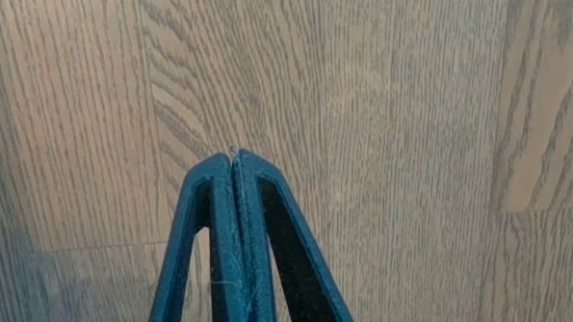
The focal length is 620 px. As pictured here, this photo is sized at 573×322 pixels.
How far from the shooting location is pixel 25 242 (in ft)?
1.585

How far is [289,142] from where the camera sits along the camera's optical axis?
0.475 meters

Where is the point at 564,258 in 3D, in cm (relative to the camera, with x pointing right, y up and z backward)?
(21.9, -8.0, -53.6)

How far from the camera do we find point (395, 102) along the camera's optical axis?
47.2 cm

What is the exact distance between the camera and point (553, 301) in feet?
1.803

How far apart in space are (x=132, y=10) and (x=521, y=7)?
0.872 feet

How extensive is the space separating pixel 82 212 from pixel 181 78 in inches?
5.37

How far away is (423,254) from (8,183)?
33.8 cm

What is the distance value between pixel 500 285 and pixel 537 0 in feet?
0.738

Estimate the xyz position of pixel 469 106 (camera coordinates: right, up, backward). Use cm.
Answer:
(12.9, 3.8, -47.9)

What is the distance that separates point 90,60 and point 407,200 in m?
0.264

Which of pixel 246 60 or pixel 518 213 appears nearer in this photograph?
pixel 246 60

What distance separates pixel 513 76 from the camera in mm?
476

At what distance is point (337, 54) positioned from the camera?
45.5 centimetres

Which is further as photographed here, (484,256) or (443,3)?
(484,256)

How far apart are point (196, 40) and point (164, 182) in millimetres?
113

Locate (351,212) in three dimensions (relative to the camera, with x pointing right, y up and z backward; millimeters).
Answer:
(48, -42, -500)

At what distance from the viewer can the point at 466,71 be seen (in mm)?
470

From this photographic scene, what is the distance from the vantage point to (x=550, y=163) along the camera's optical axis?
1.651ft

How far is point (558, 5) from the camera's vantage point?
0.461 m

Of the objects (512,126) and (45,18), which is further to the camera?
(512,126)
